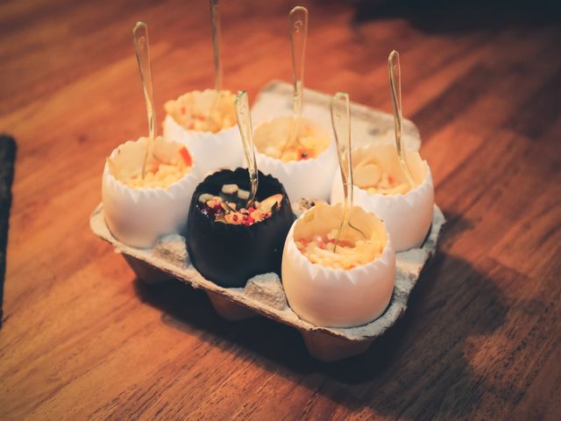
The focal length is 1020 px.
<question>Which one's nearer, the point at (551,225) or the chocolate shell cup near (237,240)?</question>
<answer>the chocolate shell cup near (237,240)</answer>
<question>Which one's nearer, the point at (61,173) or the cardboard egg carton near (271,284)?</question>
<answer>the cardboard egg carton near (271,284)</answer>
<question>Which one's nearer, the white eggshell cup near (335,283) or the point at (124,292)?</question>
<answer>the white eggshell cup near (335,283)</answer>
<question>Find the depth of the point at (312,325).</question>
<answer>approximately 423 millimetres</answer>
